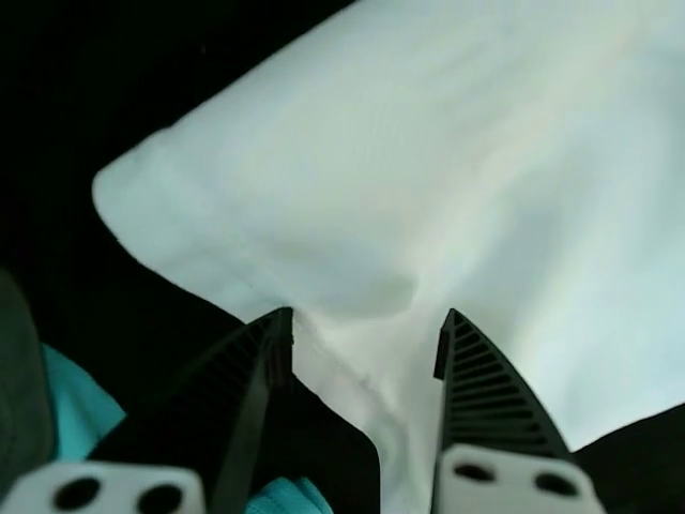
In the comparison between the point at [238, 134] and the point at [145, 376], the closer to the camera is the point at [238, 134].
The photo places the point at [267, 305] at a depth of 155mm.
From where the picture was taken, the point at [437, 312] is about 164mm away.
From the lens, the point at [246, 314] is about 156mm away.
